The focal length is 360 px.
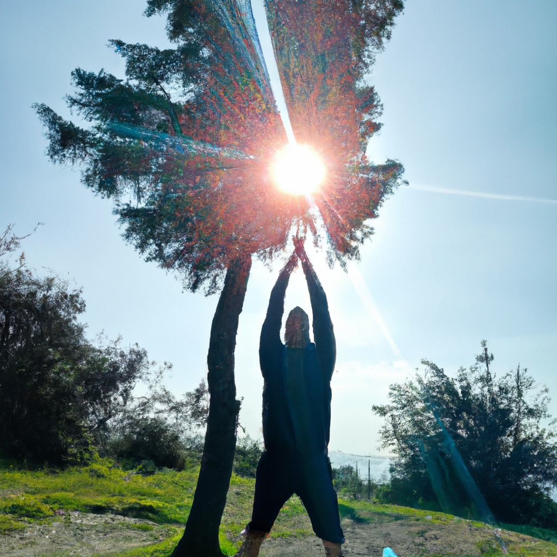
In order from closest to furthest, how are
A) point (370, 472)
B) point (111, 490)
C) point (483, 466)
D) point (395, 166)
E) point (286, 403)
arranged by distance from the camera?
1. point (286, 403)
2. point (395, 166)
3. point (111, 490)
4. point (483, 466)
5. point (370, 472)

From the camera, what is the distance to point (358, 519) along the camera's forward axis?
29.3 feet

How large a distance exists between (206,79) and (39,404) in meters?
13.5

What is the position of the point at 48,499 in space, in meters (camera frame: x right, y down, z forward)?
(-4.78, 4.60, 7.54)

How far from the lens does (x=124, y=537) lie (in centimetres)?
588

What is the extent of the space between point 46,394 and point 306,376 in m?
14.8

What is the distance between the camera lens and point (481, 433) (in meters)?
17.5

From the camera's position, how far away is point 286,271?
3449 millimetres

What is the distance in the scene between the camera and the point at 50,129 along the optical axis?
24.7 feet

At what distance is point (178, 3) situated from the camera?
756 centimetres

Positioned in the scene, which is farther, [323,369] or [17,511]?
[17,511]

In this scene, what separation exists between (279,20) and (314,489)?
7.33m

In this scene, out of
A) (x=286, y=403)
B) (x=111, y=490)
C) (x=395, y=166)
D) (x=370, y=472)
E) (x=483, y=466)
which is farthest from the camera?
(x=370, y=472)

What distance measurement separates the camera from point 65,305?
16266 millimetres

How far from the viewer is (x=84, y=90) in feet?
24.7

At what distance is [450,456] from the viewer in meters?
16.9

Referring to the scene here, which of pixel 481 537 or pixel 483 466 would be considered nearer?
pixel 481 537

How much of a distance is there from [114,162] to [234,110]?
103 inches

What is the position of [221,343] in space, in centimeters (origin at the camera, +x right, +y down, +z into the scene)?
(-96, 109, 609)

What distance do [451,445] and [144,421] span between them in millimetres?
15216

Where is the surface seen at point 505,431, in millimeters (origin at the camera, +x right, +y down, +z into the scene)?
(10969, 7396, 17500)

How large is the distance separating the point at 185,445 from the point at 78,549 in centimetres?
1657

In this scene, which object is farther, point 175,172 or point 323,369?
point 175,172
